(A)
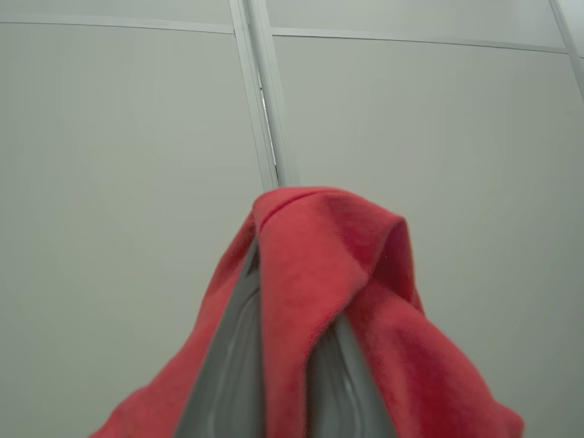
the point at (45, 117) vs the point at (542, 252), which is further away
That's the point at (542, 252).
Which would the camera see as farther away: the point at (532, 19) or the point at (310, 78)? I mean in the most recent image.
The point at (532, 19).
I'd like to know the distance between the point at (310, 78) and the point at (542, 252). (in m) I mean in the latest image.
Roughly 0.652 meters in a straight line.
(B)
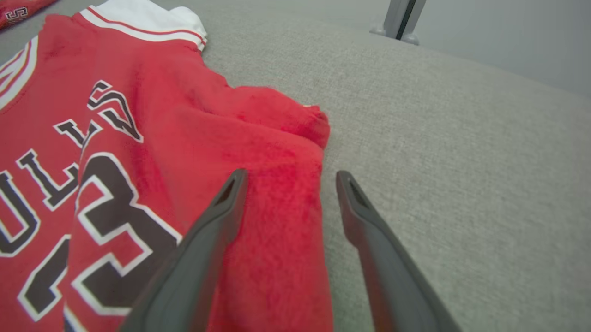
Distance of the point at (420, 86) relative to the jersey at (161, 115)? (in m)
It comes to 0.200 meters.
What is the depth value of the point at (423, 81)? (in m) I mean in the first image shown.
I'd estimate 0.642 meters.
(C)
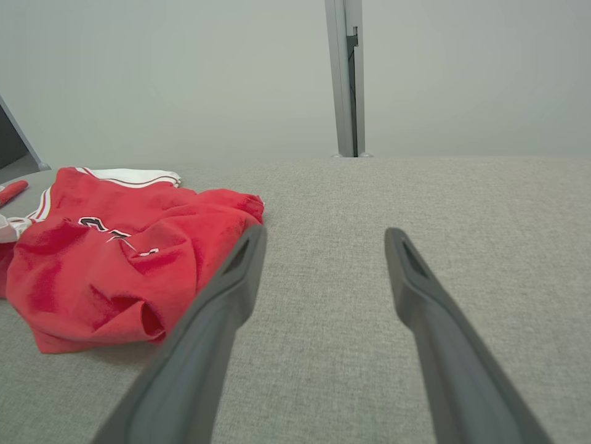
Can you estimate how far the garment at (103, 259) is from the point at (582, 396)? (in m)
Just about 0.283 meters.
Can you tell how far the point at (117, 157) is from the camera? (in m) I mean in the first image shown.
It's roughly 0.445 meters from the lens.
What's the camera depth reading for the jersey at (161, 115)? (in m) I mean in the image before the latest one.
Approximately 0.144 meters.
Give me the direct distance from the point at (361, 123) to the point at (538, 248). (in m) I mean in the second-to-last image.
Roughly 0.122 meters in a straight line.
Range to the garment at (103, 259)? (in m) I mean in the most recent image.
Depth: 0.206 meters.
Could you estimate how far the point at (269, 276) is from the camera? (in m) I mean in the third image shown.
The point at (269, 276) sits about 0.233 meters away.
